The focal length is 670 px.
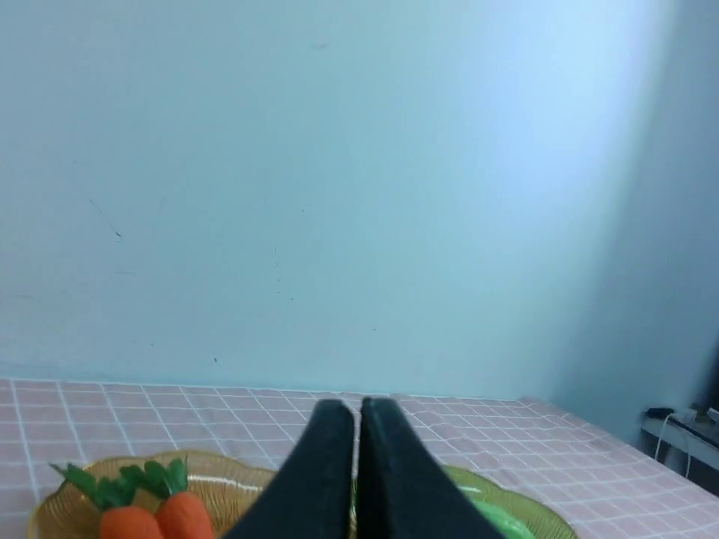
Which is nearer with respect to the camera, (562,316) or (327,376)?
(327,376)

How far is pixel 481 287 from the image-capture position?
109.7 cm

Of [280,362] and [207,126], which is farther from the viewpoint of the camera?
[280,362]

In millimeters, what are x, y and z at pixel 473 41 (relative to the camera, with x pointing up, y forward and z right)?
(311, 934, 156)

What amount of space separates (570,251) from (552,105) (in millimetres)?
261

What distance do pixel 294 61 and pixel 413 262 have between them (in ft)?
1.14

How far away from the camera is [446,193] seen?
99.4cm

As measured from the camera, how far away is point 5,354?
0.74m

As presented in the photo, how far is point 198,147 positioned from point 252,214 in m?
0.11

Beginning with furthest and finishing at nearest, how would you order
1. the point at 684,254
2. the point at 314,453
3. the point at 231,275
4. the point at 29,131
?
the point at 684,254, the point at 231,275, the point at 29,131, the point at 314,453

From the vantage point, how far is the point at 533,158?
3.467 ft

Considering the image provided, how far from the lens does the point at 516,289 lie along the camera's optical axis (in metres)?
1.14

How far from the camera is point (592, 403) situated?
4.405ft

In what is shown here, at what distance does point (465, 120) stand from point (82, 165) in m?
0.52

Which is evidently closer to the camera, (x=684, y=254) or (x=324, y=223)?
(x=324, y=223)

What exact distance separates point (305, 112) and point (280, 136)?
0.145 ft

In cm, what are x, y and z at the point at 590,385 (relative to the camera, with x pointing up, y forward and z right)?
(-22.5, 132.6, 44.9)

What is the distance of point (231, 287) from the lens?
0.86 m

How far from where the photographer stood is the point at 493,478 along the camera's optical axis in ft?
2.88

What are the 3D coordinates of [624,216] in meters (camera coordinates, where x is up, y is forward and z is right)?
(0.092, 1.199, 0.463)

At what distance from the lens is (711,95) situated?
3.952 feet

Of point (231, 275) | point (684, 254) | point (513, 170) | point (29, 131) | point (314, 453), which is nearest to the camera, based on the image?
point (314, 453)

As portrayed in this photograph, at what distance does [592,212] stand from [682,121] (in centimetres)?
23.0
